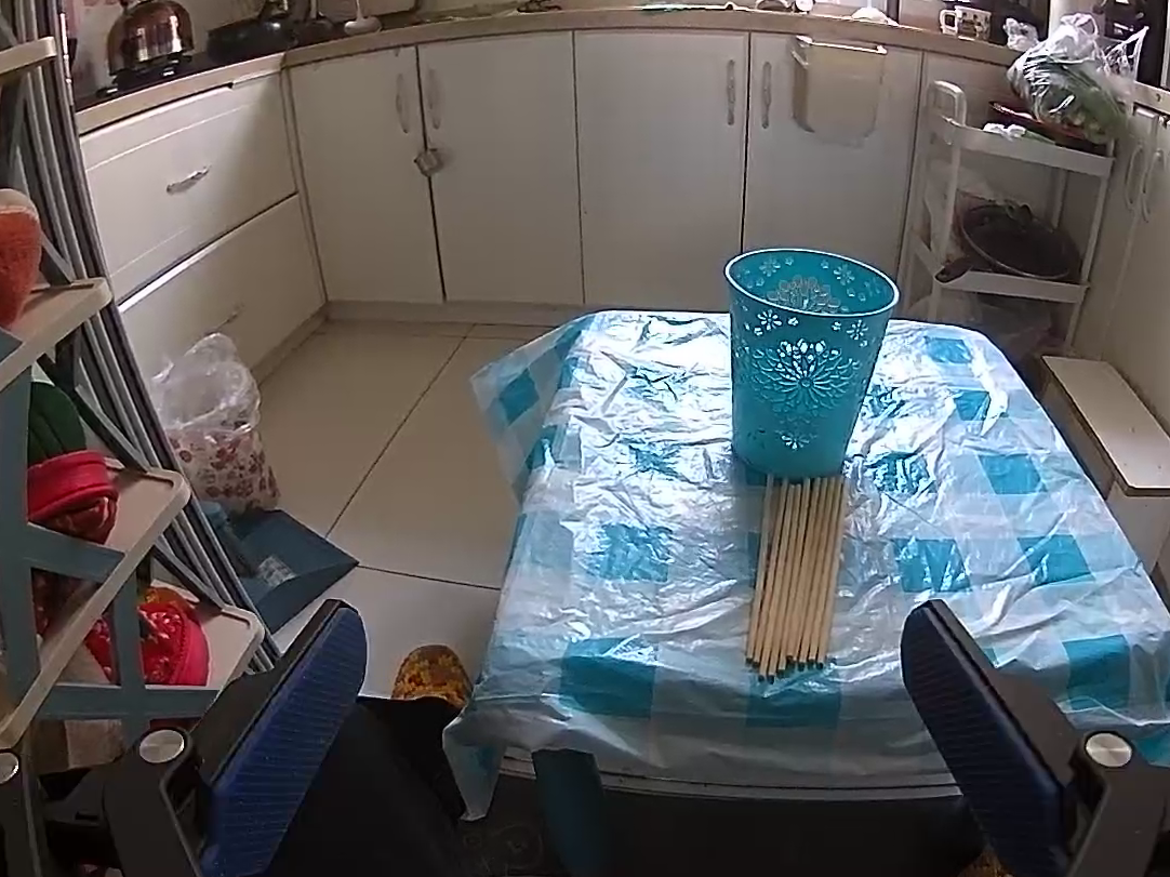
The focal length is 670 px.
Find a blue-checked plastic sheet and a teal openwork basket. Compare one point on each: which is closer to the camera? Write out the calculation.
Blue-checked plastic sheet: at (619, 636), depth ≈ 39.6 cm
Teal openwork basket: at (781, 387), depth ≈ 48.6 cm
Compare the depths: 39.6 < 48.6
Answer: blue-checked plastic sheet
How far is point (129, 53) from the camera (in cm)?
105.3
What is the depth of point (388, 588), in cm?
98.3
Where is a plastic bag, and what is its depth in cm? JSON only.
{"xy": [203, 397], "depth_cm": 96.0}
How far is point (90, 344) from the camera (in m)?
0.480
